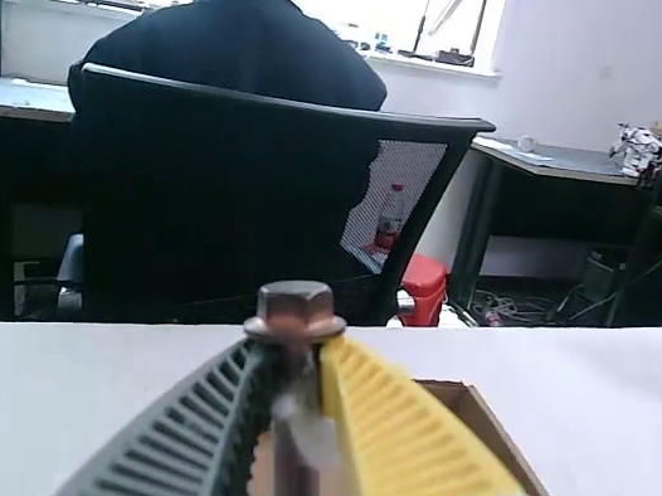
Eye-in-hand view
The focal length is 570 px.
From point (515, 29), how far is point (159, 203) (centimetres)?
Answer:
about 205.1 cm
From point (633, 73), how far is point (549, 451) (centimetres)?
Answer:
about 246.7 cm
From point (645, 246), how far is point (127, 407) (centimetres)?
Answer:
about 196.2 cm
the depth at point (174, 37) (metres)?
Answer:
about 0.717 m
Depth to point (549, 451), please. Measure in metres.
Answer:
about 0.417 m
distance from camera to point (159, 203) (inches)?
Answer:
about 28.1 in
